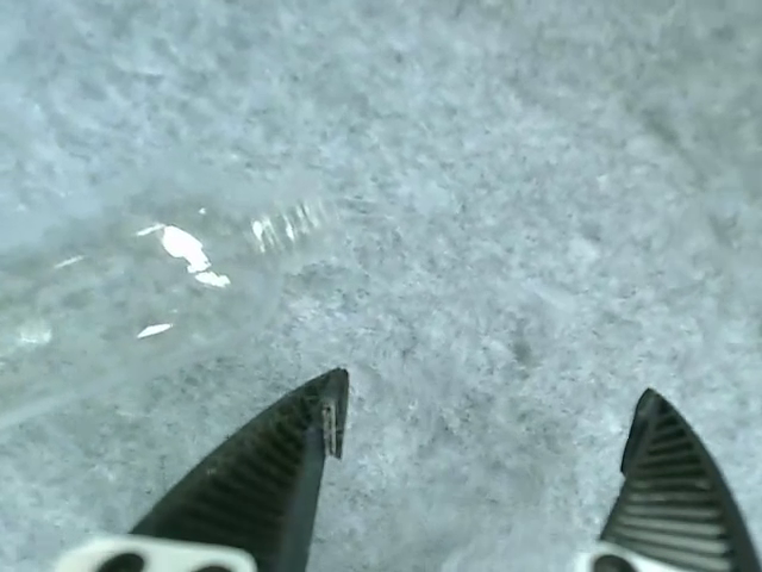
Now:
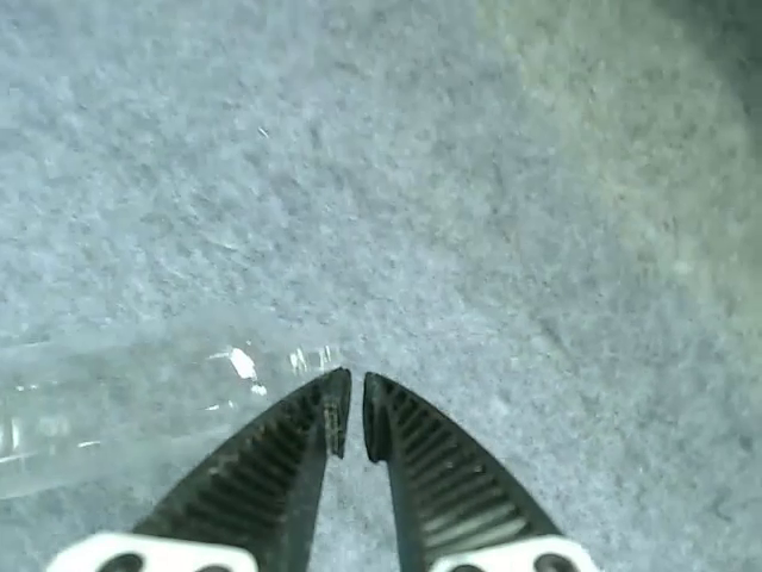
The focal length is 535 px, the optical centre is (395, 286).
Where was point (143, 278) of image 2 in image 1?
[50, 142]
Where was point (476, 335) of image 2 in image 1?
[543, 150]
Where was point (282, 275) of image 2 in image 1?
[239, 104]
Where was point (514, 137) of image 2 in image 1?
out of view
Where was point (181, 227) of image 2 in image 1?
[77, 55]
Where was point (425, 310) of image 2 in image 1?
[461, 123]
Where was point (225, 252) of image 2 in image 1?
[149, 82]
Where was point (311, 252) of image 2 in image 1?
[273, 59]
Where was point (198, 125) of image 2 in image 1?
out of view
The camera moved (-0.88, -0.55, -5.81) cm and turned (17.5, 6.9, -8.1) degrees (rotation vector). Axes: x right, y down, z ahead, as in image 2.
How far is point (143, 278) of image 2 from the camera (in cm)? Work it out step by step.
Match in image 1: (50, 142)
Lens distortion: small
With the camera's turn undone = (50, 142) rotated by (-17.5, -6.9, 8.1) degrees = (-15, 250)
Disparity in x = -15 − 143 = -158 px
Pixels from centre = -15 − 395 = -410 px
Depth = (focal length × move right − pixels from centre × move ahead) ÷ disparity = (535 × (-0.88) − (-410) × (-5.81)) ÷ (-158) = (-470.8 − 2382.1) ÷ (-158) = -2852.9 ÷ (-158) = 18.1 cm
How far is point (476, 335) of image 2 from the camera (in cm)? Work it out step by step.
Match in image 1: (543, 150)
Lens distortion: small
With the camera's turn undone = (543, 150) rotated by (-17.5, -6.9, 8.1) degrees = (478, 334)
Disparity in x = 478 − 476 = 2 px, too small to triangulate
Depth by eye ≈ 19.1 cm
